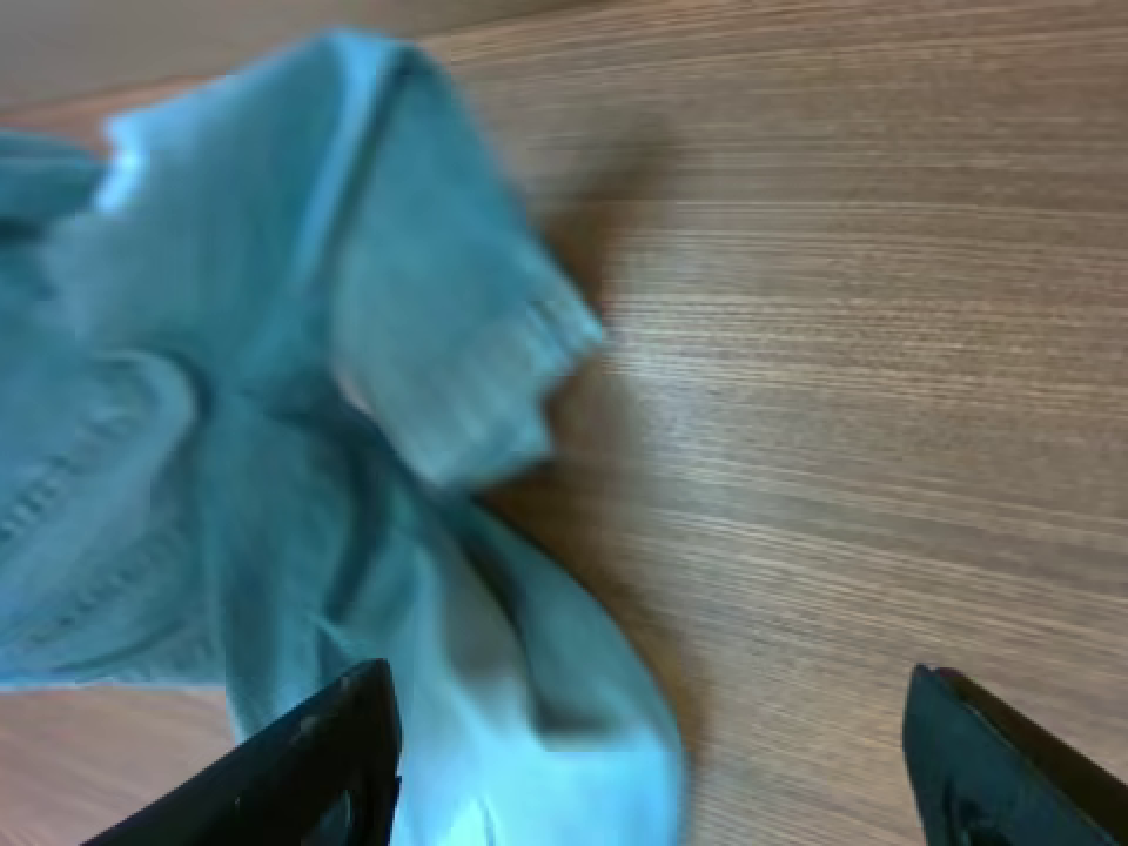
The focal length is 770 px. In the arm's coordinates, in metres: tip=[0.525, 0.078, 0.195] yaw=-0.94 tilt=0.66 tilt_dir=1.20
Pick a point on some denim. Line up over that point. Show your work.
Denim: pixel (262, 325)
Going straight down, the gripper lands at: (887, 575)
Error right in the image ≈ -0.214 m
Error up in the image ≈ 0.092 m
Image right, in the arm's axes = (cos(yaw), sin(yaw)) = (cos(-0.94), sin(-0.94)) = (0.590, -0.808)
Image up, in the arm's axes = (-sin(yaw), cos(yaw)) = (0.808, 0.590)
Move = error right × image right + error up × image up = -0.214 × (0.590, -0.808) + 0.092 × (0.808, 0.590) = (-0.052, 0.227) m
Goal = tip + move = (0.525, 0.078) + (-0.052, 0.227) = (0.473, 0.305) m
Distance to move = √((-0.052)² + 0.227²) = 0.233 m
Lined up before moving (within 0.02 m)? 0.233 ≥ 0.02, so no
